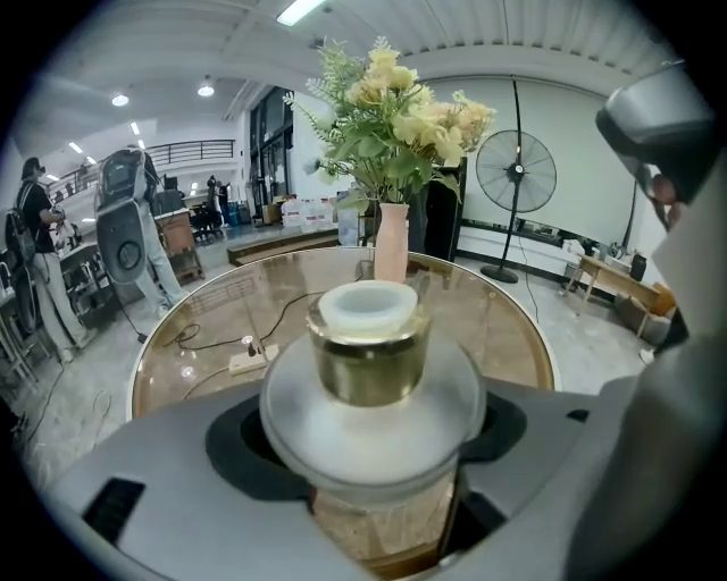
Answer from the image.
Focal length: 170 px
The image puts pixel (473, 192) at a depth of 1.8 m.
For pixel (485, 272) versus pixel (304, 177), closer to the camera is pixel (485, 272).
Seen from the camera, pixel (336, 188) lies at a depth of 2.8 m.
From the lens, pixel (359, 242) is about 2.1 m away.
From the lens, pixel (485, 215) is about 1.8 m away.
Taking depth into account, pixel (304, 177) and pixel (359, 242) are 2.4 m apart.
